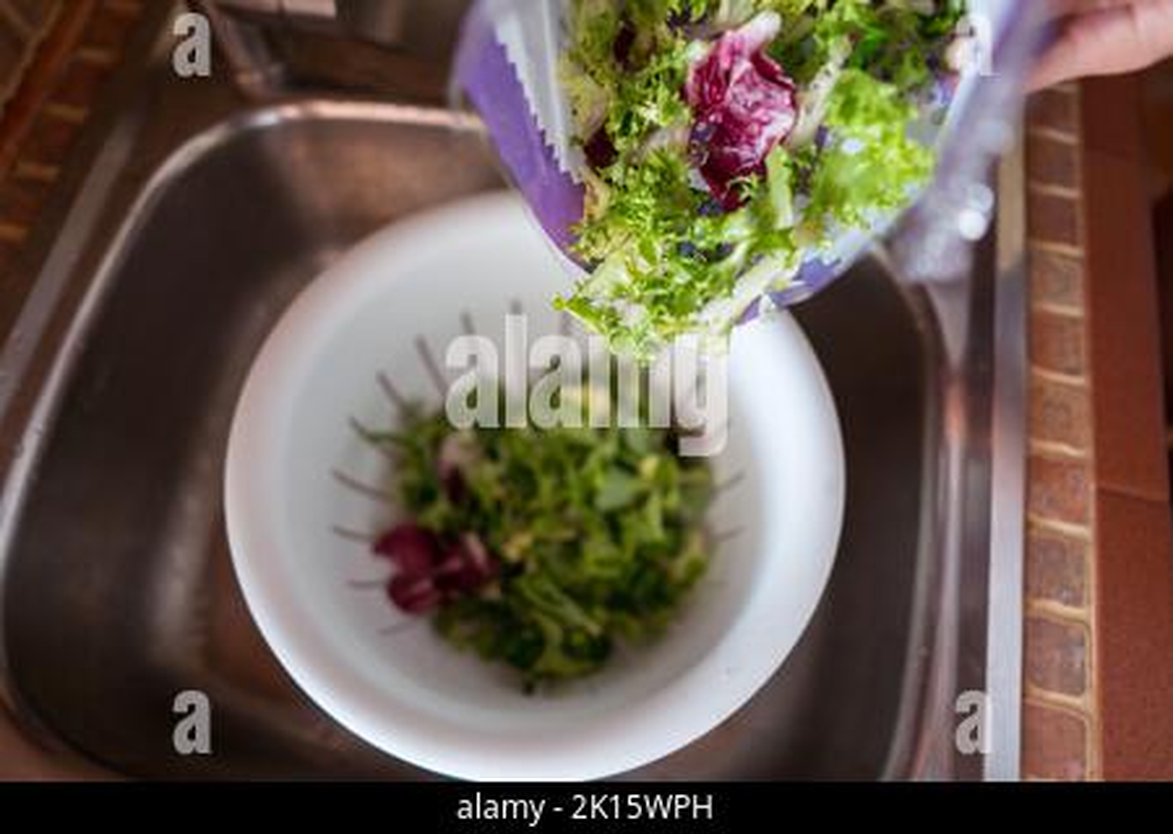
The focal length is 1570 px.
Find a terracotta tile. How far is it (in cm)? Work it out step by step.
Location: (1057, 655)
Edge pixels: (1041, 618), (1072, 697)
Span in pixels = sqrt((1072 - 1041)^2 + (697 - 618)^2) = 85 px
True span ≈ 3.6 cm
Depth = focal length * true span / span in pixels = 1570 * 3.6 / 85 = 66.5 cm
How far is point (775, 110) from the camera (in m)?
0.570
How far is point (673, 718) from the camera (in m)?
0.636
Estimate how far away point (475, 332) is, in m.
0.780
